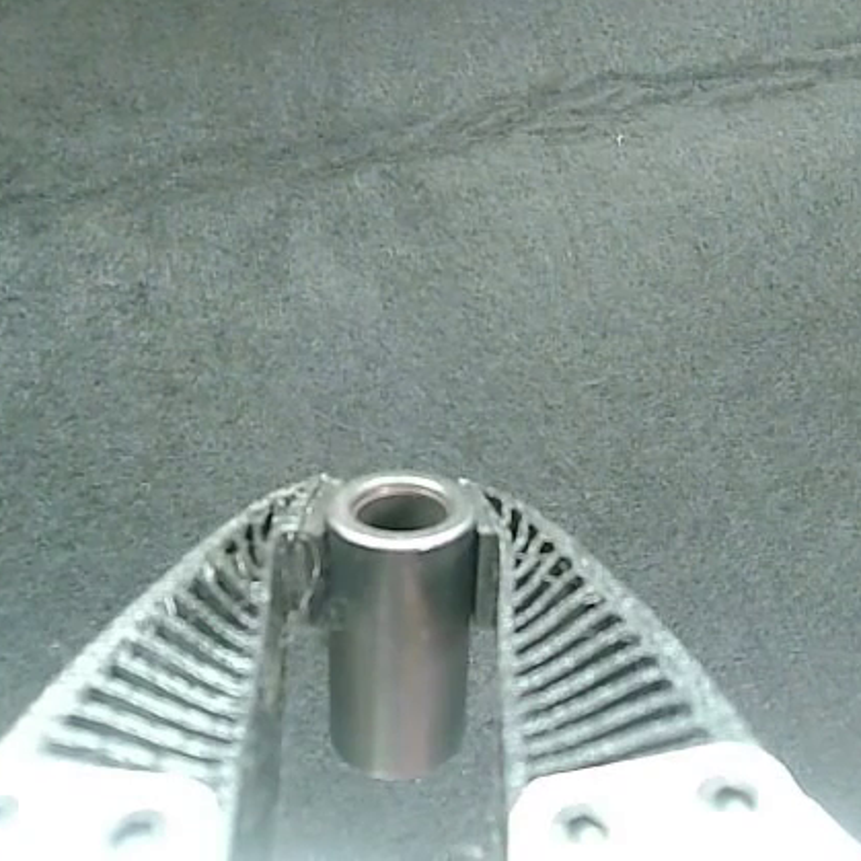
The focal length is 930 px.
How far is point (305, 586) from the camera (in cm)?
11.7
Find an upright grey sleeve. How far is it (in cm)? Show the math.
Position in the image: (399, 646)
Edges: (378, 777), (403, 472)
Apparent span = √((403 - 378)² + (777 - 472)²) = 306 px
Real span ≈ 4.3 cm
Distance = focal length × real span / apparent span = 930 × 4.3 / 306 = 13.1 cm
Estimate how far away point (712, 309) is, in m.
0.248
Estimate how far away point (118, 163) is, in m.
0.235
